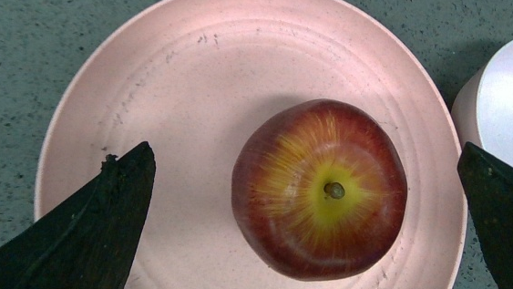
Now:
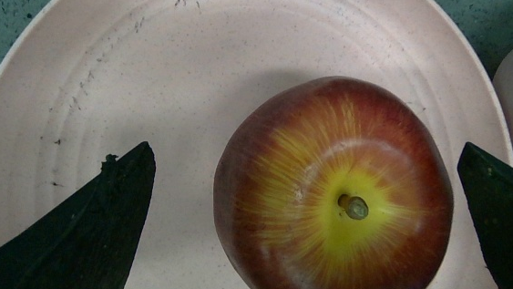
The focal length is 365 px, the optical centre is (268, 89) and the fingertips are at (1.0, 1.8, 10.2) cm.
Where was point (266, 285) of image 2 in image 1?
[271, 246]
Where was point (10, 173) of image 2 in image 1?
[69, 172]
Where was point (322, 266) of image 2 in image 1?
[312, 231]
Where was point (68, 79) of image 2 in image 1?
[114, 99]
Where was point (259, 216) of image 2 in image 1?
[268, 194]
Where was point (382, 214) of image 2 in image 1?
[354, 196]
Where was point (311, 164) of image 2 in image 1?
[304, 159]
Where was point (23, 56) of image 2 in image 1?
[83, 81]
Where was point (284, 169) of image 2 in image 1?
[286, 161]
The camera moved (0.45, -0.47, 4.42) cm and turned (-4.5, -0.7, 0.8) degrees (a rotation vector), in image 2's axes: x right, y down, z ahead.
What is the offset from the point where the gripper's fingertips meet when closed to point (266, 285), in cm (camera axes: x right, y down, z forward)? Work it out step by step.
In image 1: (271, 246)
Lens distortion: small
With the camera's turn undone = (271, 246) rotated by (4.5, 0.7, -0.8) degrees = (277, 213)
Shift in y = 213 - 285 = -72 px
Pixels from centre = 213 - 89 = 124 px
Depth = (focal length × move down - pixels from centre × move ahead) / shift = (365 × (-0.47) - 124 × 4.42) / (-72) = (-171.55 - 548.08) / (-72) = -719.63 / (-72) = 10.0 cm
Right of the camera = (x - centre x) × depth / focal length = (266 - 268) × 10.0 / 365 = -0.1 cm
Down from the camera = (y - centre y) × depth / focal length = (285 - 89) × 10.0 / 365 = 5.4 cm
Offset = (right, down, depth) - fingertips = (-0.1, 5.4, 10.0) - (1.0, 1.8, 10.2) = (-1.1, 3.6, -0.2) cm
Would the fingertips close on that exact spot? no
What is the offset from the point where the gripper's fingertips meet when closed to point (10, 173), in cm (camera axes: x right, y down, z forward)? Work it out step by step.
In image 1: (69, 172)
Lens distortion: small
With the camera's turn undone = (69, 172) rotated by (4.5, 0.7, -0.8) degrees = (79, 145)
Shift in x = 79 - 10 = 69 px
Pixels from centre = 79 - 268 = -189 px
Depth = (focal length × move right - pixels from centre × move ahead) / shift = (365 × 0.45 - (-189) × 4.42) / 69 = (164.25 - (-835.38)) / 69 = 999.63 / 69 = 14.5 cm
Right of the camera ≈ -10.4 cm
Down from the camera ≈ 3.4 cm
Offset = (right, down, depth) - fingertips = (-10.4, 3.4, 14.5) - (1.0, 1.8, 10.2) = (-11.4, 1.6, 4.3) cm
Would the fingertips close on that exact spot? no
